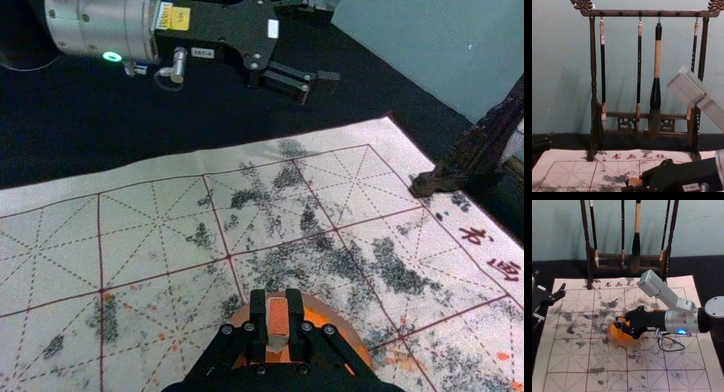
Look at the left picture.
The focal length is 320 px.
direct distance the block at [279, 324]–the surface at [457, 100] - 17 inches
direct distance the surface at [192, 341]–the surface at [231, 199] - 5 inches
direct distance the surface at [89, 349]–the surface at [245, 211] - 6 inches
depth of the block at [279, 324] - 6 inches
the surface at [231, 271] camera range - 10 inches
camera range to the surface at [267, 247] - 11 inches
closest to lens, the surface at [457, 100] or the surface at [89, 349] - the surface at [89, 349]
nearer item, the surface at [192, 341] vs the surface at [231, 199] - the surface at [192, 341]
